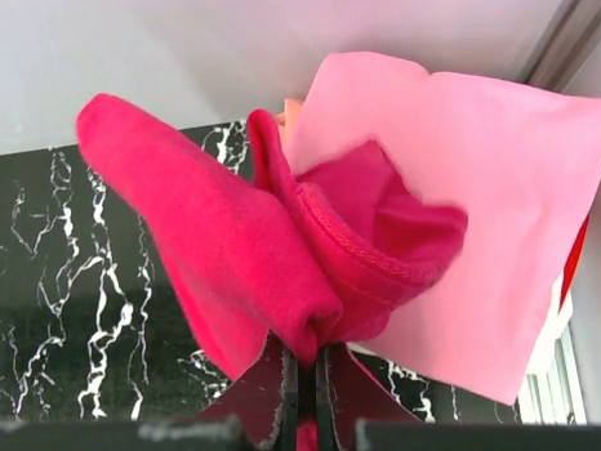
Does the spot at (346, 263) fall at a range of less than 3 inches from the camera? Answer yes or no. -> no
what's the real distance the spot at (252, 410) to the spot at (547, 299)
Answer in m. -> 0.310 meters
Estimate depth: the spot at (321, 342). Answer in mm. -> 116 millimeters
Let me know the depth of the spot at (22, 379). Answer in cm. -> 48.3 centimeters
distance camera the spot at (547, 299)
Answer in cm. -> 33.4 centimeters
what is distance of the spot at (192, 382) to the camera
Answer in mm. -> 464 millimeters
